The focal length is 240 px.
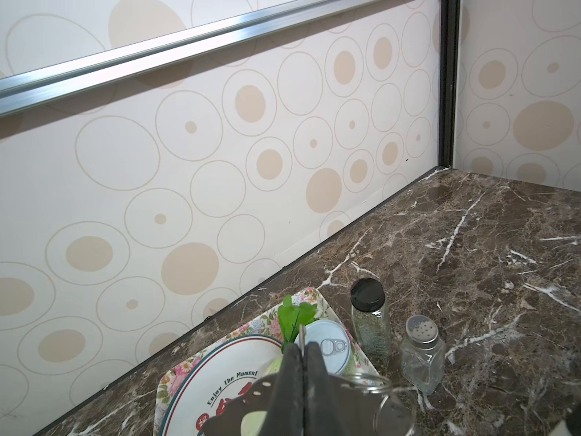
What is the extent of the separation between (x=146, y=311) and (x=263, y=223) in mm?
271

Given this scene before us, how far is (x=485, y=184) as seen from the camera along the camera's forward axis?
572 mm

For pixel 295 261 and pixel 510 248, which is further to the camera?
pixel 295 261

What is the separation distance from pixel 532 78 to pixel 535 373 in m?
0.57

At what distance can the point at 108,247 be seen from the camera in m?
0.42

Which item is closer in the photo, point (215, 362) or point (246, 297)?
point (215, 362)

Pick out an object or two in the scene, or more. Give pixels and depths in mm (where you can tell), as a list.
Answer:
- jar [368, 317]: 299 mm
- shaker [423, 351]: 256 mm
- keyring [366, 379]

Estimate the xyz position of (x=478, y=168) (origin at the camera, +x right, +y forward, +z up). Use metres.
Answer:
(0.550, 0.685, 0.134)

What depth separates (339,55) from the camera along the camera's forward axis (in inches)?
19.65

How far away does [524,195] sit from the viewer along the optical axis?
1.645 ft

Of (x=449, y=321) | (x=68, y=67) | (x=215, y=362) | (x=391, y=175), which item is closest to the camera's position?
(x=68, y=67)

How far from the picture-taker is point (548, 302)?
323 mm

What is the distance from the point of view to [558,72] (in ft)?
1.54

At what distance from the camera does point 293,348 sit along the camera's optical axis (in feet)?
0.29

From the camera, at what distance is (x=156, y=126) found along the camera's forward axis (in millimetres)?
395

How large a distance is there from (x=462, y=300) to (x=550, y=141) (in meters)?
0.46

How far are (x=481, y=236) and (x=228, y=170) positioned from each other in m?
0.50

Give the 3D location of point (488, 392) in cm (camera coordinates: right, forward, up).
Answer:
(22.9, 27.0, -18.8)
